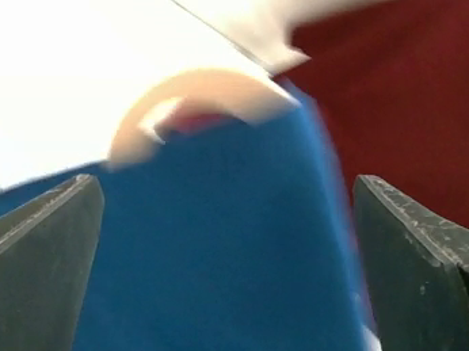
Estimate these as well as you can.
fingertips → the t-shirt at (218, 335) (mm) ... 76
